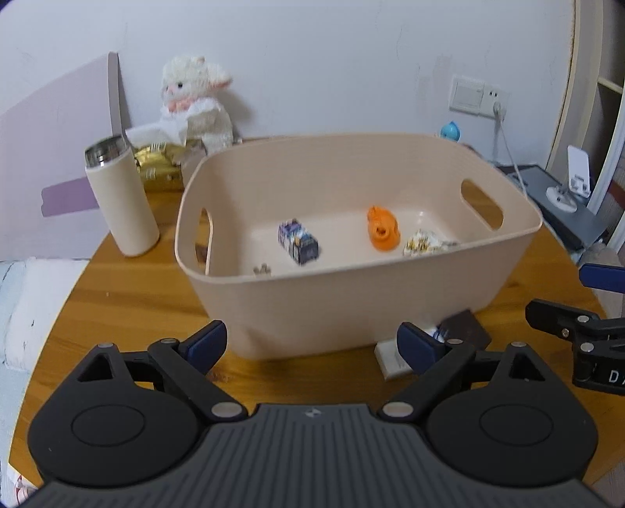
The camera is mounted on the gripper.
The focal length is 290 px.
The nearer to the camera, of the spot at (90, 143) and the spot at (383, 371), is the spot at (383, 371).
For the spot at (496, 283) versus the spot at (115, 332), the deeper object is the spot at (115, 332).
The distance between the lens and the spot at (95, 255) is 340 millimeters.
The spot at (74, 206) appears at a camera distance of 581 millimeters.
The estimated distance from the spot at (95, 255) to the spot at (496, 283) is 495 millimeters.
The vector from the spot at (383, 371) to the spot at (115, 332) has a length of 272 millimeters.
